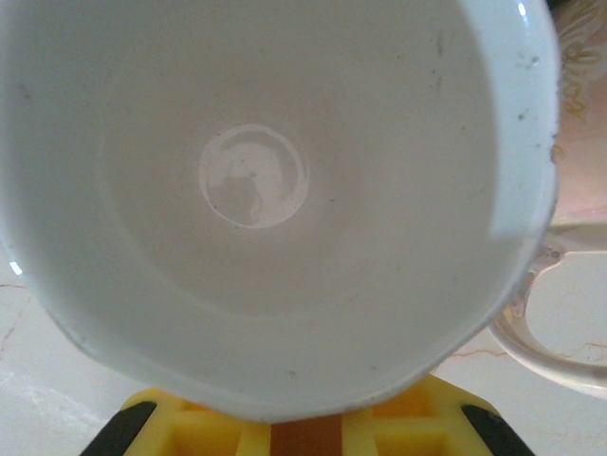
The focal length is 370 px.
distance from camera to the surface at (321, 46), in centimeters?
About 10.0 centimeters.
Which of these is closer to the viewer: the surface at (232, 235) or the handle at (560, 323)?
The surface at (232, 235).
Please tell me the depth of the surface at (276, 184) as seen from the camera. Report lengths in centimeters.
About 15.0 centimeters.
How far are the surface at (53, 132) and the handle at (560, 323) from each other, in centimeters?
About 20.9 centimeters.
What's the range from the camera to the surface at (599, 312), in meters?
About 0.178 meters.
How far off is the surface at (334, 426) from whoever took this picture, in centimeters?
About 5.7 centimeters.
